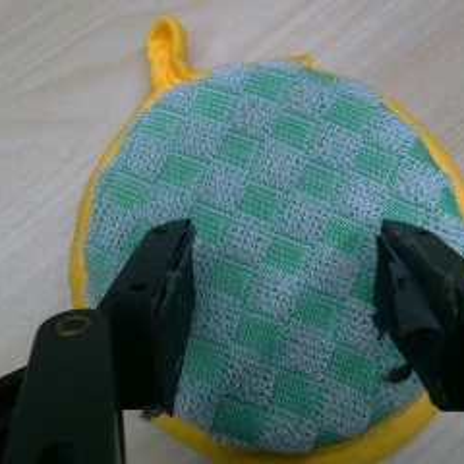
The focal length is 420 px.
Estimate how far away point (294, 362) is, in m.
0.105
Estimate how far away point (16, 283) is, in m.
0.139
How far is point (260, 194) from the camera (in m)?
0.114
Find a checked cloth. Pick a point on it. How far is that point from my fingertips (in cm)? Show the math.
Where the fingertips would meet: pixel (287, 260), depth ≈ 11.4 cm
Checked cloth: pixel (277, 223), depth ≈ 11.2 cm
Ahead = object depth − fingertip depth = 11.2 − 11.4 = -0.2 cm
Right of the fingertips ≈ -0.3 cm
Down from the fingertips ≈ -1.0 cm
Straight-line distance = √(ahead² + right² + down²) = √((-0.2)² + (-0.3)² + (-1.0)²) = 1.1 cm
